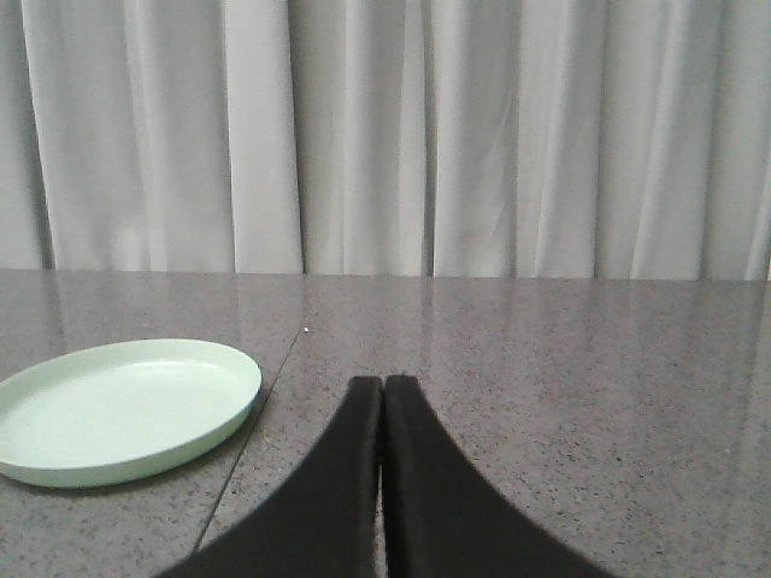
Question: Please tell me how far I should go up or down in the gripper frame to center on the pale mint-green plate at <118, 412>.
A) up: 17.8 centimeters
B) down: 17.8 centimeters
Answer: B)

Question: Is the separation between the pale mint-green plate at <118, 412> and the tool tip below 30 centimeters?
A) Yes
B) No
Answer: B)

